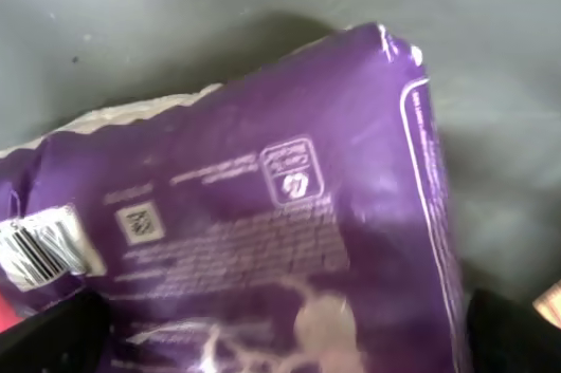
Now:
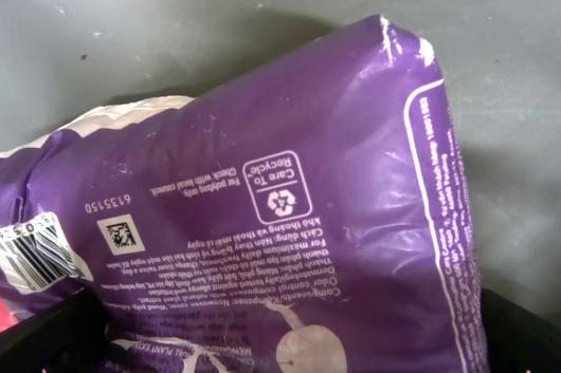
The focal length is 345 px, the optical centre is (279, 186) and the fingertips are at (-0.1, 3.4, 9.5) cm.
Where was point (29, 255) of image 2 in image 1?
[26, 250]
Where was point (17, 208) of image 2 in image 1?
[14, 204]
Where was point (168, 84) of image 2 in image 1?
[159, 86]
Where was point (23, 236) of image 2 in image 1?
[21, 231]
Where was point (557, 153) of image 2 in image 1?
[525, 152]
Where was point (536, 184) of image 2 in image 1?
[506, 181]
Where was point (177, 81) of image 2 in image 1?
[167, 83]
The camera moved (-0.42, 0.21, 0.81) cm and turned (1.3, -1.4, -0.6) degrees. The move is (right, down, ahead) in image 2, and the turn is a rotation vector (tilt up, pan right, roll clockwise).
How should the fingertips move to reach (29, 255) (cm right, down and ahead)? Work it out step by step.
Same point in image 1: (26, 250)
Lens distortion: small
Without the rotation = (26, 250) rotated by (-1.3, 1.4, 0.6) degrees = (37, 254)
Disparity in x = 37 - 29 = 8 px, too small to triangulate
Estimated depth: about 8.0 cm
Right of the camera = (x - centre x) * depth / focal length = (29 - 279) * 8.0 / 345 = -5.8 cm
Down from the camera = (y - centre y) * depth / focal length = (255 - 186) * 8.0 / 345 = 1.6 cm
From the fingertips = (right, down, depth) - fingertips = (-5.8, 1.6, 8.0) - (-0.1, 3.4, 9.5) = (-5.7, -1.8, -1.5) cm
Between the fingers? no
